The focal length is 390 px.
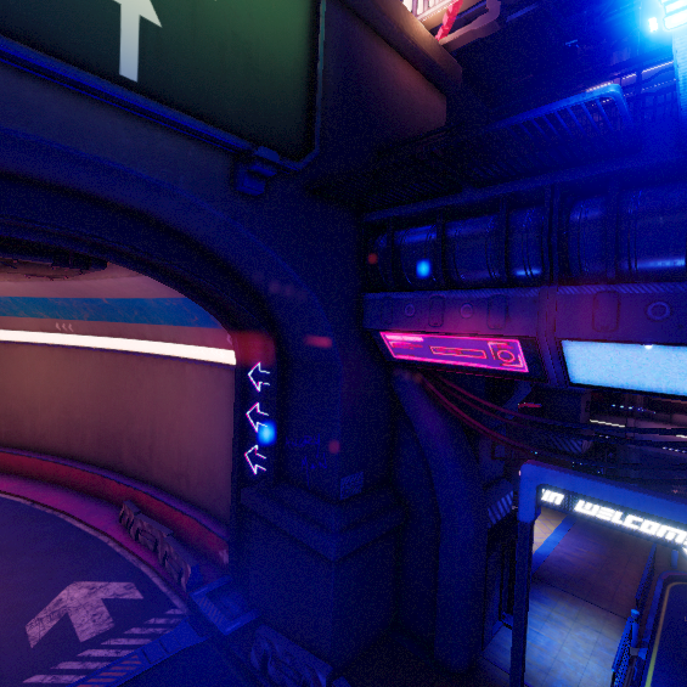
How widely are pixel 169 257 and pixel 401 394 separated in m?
7.42

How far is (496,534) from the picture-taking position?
12990mm

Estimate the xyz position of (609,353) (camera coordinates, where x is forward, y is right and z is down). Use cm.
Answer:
(704, 494, 18)

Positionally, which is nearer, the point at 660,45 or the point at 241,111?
the point at 241,111

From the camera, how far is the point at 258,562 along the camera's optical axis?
12.7 metres

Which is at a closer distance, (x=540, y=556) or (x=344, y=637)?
(x=344, y=637)

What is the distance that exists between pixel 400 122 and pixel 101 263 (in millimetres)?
9672

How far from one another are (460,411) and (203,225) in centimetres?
769

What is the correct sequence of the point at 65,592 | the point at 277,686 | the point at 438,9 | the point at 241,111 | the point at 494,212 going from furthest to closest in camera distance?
1. the point at 65,592
2. the point at 438,9
3. the point at 277,686
4. the point at 494,212
5. the point at 241,111

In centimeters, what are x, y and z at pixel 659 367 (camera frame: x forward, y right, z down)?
(669, 559, 43)

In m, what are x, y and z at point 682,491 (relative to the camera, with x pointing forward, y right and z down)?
(21.71, 19.44, 8.48)

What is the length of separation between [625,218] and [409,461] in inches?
334

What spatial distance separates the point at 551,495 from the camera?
6.21 meters

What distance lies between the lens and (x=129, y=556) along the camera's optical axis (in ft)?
52.6

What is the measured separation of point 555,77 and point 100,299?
25.6 metres

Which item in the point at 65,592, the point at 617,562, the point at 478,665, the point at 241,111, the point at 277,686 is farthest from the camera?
the point at 617,562

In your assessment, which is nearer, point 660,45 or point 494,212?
point 494,212

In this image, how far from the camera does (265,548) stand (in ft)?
40.8

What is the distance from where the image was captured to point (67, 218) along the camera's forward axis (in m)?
8.27

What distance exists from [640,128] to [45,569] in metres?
22.0

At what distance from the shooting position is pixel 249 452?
1376 cm

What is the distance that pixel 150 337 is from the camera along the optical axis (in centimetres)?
1870

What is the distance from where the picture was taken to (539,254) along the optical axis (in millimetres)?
7774
